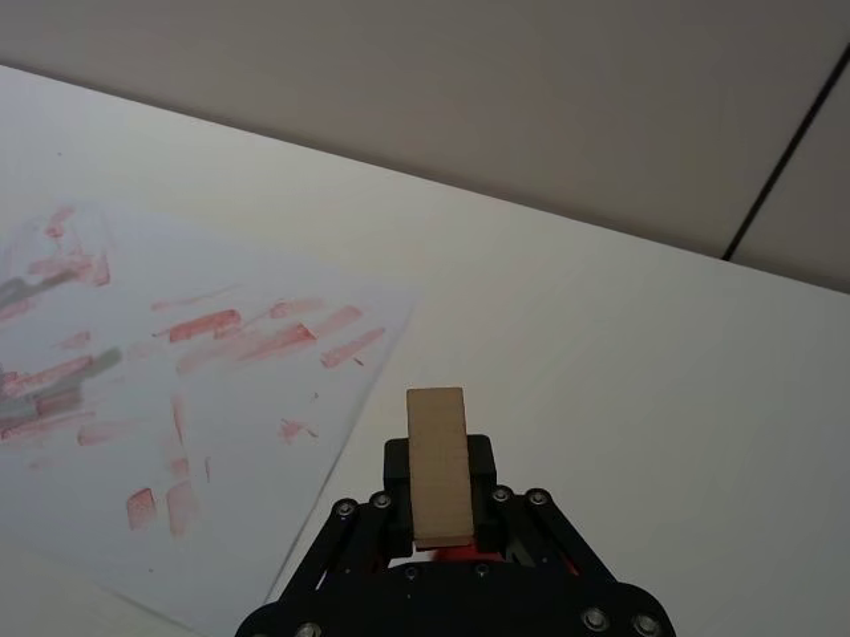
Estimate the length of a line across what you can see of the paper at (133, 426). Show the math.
True size ≈ 20.4 cm
Edge pixels: (67, 562), (225, 238)
Size in the image = √((225 - 67)² + (562 - 238)²) = 360 px
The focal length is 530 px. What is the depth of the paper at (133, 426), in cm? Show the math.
Depth = focal length × true size / size in the image = 530 × 20.4 / 360 = 30.0 cm
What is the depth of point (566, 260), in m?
0.33
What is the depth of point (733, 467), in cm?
24.7
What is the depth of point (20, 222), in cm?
37.3
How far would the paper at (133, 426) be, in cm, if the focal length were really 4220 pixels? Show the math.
Depth = focal length × true size / size in the image = 4220 × 20.4 / 360 = 239.1 cm
